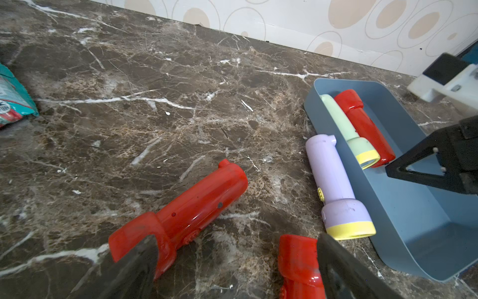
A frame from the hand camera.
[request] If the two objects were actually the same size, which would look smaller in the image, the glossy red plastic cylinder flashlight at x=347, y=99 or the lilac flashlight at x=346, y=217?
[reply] the glossy red plastic cylinder flashlight
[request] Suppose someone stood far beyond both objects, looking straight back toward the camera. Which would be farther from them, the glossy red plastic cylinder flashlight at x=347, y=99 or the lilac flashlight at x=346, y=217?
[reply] the lilac flashlight
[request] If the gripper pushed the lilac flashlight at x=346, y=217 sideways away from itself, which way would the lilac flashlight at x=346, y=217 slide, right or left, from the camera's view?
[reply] right
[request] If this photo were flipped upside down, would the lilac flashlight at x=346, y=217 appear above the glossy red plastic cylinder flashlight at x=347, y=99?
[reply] yes
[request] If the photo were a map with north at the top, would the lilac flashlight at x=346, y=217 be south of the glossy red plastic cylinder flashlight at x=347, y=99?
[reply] yes
